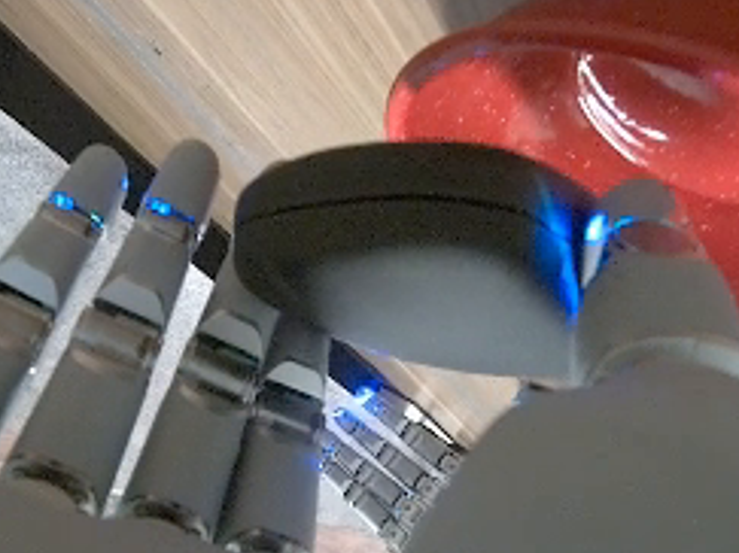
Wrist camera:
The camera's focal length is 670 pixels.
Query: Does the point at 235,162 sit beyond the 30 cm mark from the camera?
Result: yes
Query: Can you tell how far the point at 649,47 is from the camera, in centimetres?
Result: Roughly 14.0 cm from the viewpoint.
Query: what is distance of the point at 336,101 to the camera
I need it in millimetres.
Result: It's about 359 mm away.
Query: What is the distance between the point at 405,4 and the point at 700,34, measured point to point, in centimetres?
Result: Estimated: 14.3 cm.
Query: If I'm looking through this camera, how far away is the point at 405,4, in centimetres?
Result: Looks like 26.3 cm.
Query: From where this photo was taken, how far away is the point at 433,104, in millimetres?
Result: It's roughly 216 mm from the lens.
